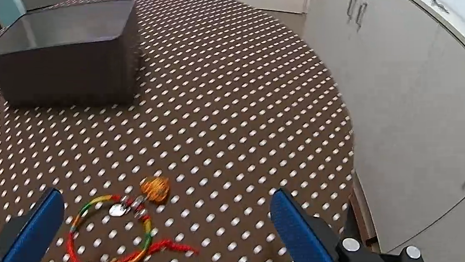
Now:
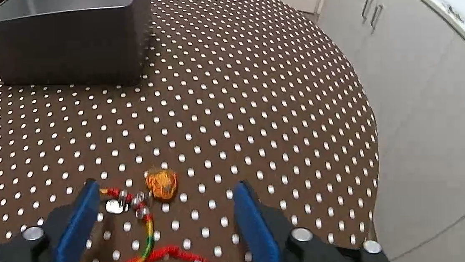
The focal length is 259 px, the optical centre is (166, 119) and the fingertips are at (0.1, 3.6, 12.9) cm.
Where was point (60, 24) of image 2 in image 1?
[58, 56]
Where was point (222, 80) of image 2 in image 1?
[207, 94]
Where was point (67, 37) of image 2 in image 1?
[65, 67]
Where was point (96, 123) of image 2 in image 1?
[97, 139]
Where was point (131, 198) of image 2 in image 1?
[131, 202]
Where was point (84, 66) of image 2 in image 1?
[83, 90]
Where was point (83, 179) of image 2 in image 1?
[89, 189]
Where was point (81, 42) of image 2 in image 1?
[79, 71]
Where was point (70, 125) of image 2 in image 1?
[74, 142]
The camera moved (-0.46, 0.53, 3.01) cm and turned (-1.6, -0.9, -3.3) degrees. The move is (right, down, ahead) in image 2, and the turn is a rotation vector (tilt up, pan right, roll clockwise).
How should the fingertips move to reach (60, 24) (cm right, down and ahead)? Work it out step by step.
In image 1: (58, 56)
Lens distortion: too large to triangulate
Depth by eye ≈ 16.8 cm
Right of the camera ≈ -7.7 cm
Down from the camera ≈ -6.9 cm
Offset = (right, down, depth) - fingertips = (-7.7, -6.9, 16.8) - (0.1, 3.6, 12.9) = (-7.8, -10.5, 3.9) cm
Is that point where the fingertips would close? no
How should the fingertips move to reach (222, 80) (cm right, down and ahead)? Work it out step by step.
In image 1: (207, 94)
Lens distortion: too large to triangulate
Depth by eye ≈ 22.5 cm
Right of the camera ≈ 5.0 cm
Down from the camera ≈ -3.5 cm
Offset = (right, down, depth) - fingertips = (5.0, -3.5, 22.5) - (0.1, 3.6, 12.9) = (4.9, -7.1, 9.6) cm
Is that point where the fingertips would close? no
